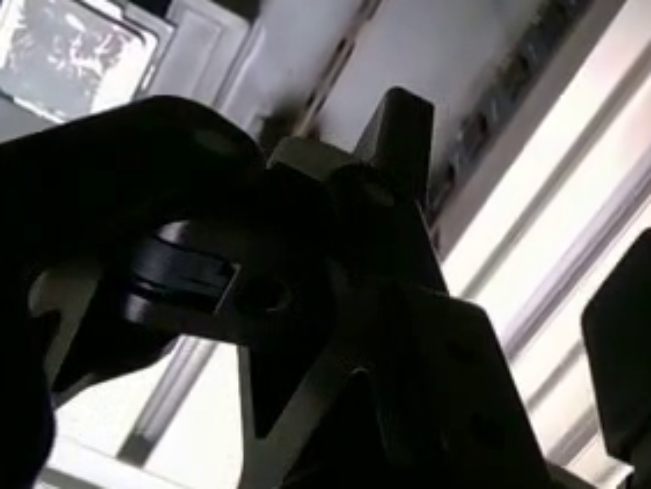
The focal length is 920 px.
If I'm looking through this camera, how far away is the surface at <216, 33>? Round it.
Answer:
8 inches
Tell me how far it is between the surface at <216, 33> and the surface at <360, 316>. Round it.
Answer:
5 inches
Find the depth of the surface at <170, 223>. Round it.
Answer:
4 inches
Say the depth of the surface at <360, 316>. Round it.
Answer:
4 inches
